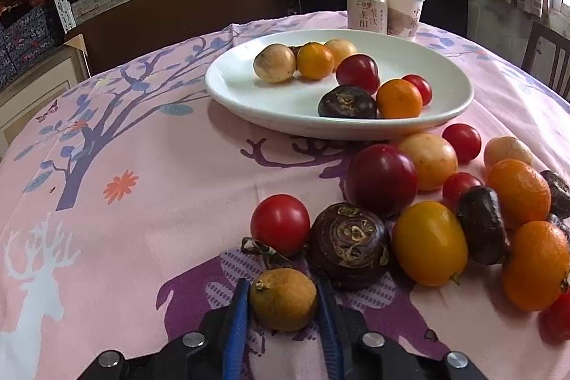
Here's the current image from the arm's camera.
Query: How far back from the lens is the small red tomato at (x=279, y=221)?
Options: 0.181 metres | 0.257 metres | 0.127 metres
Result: 0.127 metres
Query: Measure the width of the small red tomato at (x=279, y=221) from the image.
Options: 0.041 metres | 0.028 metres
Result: 0.028 metres
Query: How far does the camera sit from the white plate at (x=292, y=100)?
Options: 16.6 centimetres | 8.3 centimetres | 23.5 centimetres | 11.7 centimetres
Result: 23.5 centimetres
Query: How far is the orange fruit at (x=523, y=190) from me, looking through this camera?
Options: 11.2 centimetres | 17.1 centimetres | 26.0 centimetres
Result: 11.2 centimetres
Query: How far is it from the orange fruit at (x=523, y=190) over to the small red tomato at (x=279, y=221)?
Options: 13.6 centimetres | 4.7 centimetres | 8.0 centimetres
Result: 13.6 centimetres
